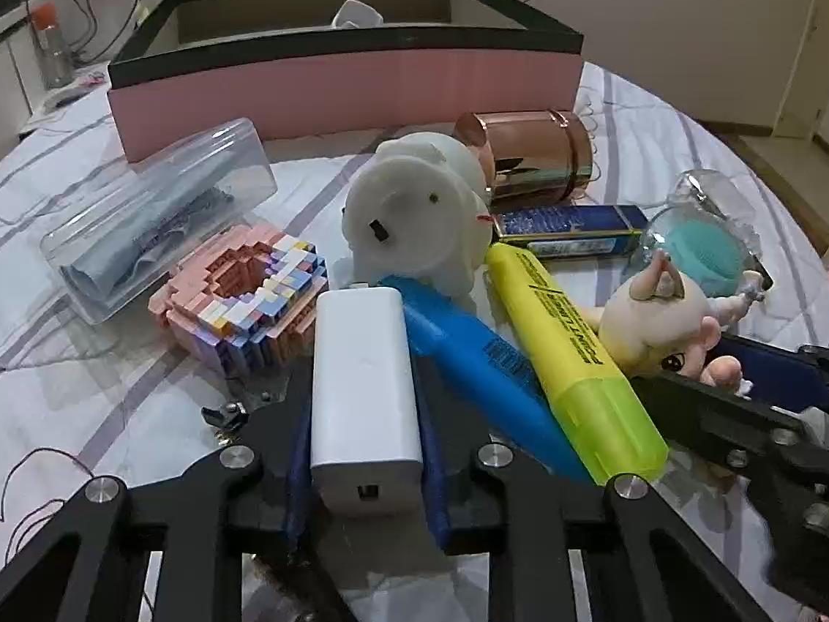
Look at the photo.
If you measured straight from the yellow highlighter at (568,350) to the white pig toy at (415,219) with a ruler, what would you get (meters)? 0.061 m.
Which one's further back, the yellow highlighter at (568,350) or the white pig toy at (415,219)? The white pig toy.
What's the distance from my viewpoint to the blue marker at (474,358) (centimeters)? 12.3 cm.
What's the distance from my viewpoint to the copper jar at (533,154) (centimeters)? 17.4 cm.
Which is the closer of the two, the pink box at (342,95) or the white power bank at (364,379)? The white power bank.
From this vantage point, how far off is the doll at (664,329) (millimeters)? 105 mm.
